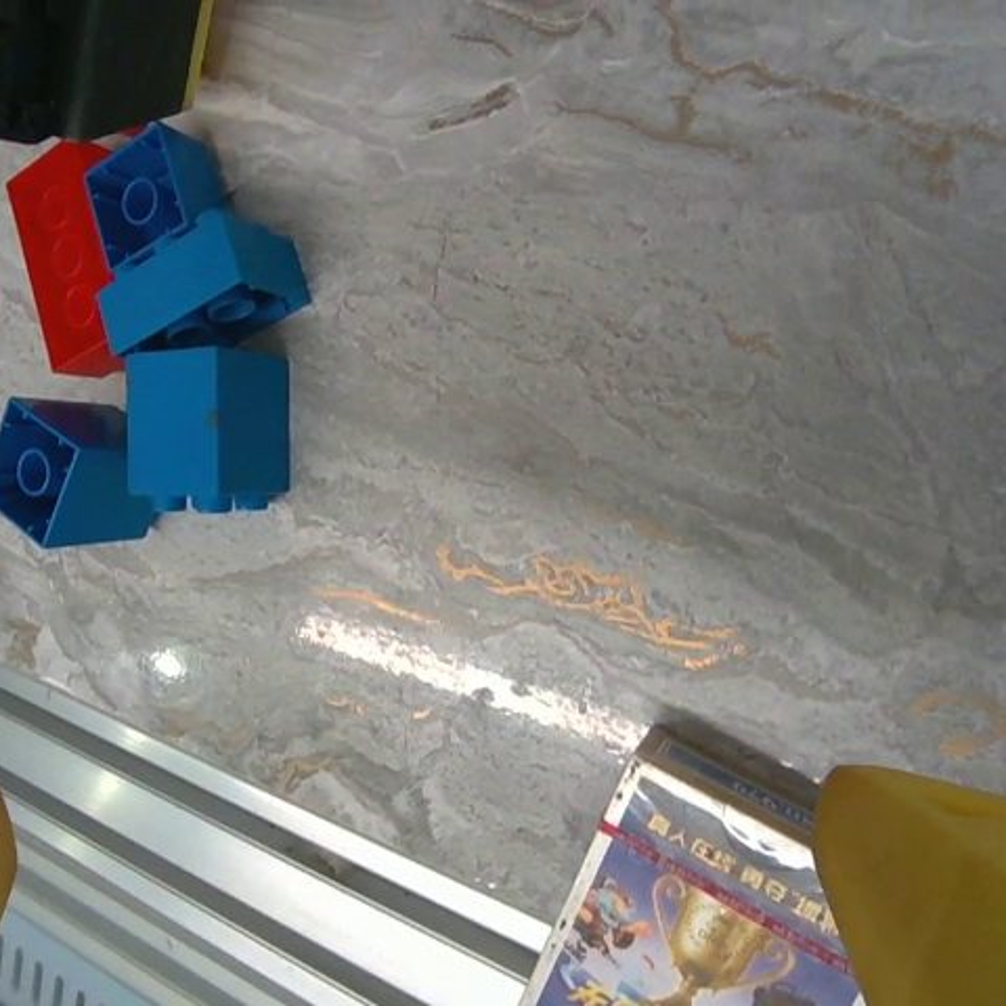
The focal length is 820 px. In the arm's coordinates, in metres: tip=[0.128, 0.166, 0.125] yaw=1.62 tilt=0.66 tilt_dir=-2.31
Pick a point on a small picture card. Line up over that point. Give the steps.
Small picture card: at (717, 902)
Going straight down, the gripper lands at: (641, 652)
Error right in the image ~ 0.019 m
Error up in the image ~ -0.048 m
Image right, in the arm's axes = (cos(yaw), sin(yaw)) = (cos(1.62), sin(1.62)) = (-0.049, 0.999)
Image up, in the arm's axes = (-sin(yaw), cos(yaw)) = (-0.999, -0.049)
Move = error right * image right + error up * image up = 0.019 * (-0.049, 0.999) + (-0.048) * (-0.999, -0.049) = (0.047, 0.021) m
Target = tip + move = (0.128, 0.166) + (0.047, 0.021) = (0.175, 0.187) m
Length of the move = sqrt(0.047**2 + 0.021**2) = 0.051 m
Lined up already (within 0.02 m)? 0.051 >= 0.02, so no
